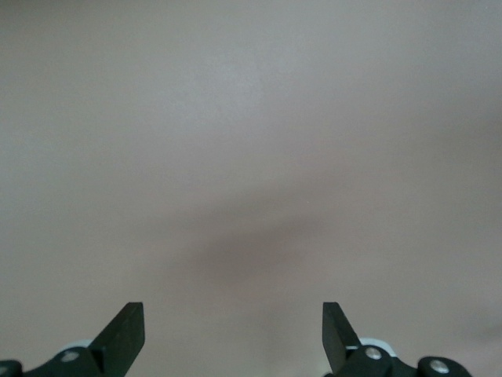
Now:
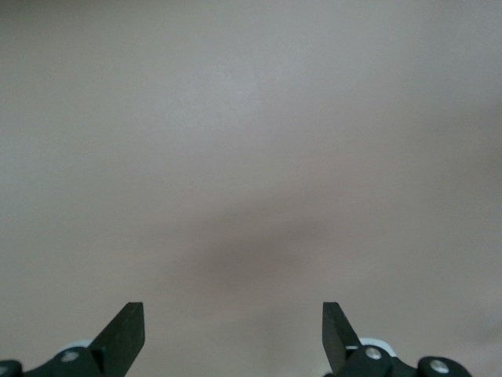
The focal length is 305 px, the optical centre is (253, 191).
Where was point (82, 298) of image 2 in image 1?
[78, 295]
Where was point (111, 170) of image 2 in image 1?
[108, 163]
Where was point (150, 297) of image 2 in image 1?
[149, 294]
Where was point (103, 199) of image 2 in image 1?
[100, 194]
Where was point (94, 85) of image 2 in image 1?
[90, 75]
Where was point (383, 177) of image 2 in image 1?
[387, 173]
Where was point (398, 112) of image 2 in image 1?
[404, 107]
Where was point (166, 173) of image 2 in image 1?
[165, 167]
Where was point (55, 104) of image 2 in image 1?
[50, 95]
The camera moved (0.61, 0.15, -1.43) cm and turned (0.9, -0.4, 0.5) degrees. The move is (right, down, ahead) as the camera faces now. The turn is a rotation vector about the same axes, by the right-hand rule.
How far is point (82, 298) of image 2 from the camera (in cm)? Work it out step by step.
Same point in image 1: (78, 295)
Lens distortion: small
Without the rotation = (78, 295) rotated by (-0.9, 0.4, -0.5) degrees = (81, 301)
Disparity in y = 301 − 298 = 3 px, too small to triangulate
Estimated depth ≈ 60.8 cm
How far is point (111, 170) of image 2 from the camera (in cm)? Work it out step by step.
Same point in image 1: (108, 163)
Lens distortion: small
Without the rotation = (108, 163) rotated by (-0.9, 0.4, -0.5) degrees = (111, 169)
Disparity in y = 169 − 170 = -1 px, too small to triangulate
Estimated depth ≈ 56.8 cm
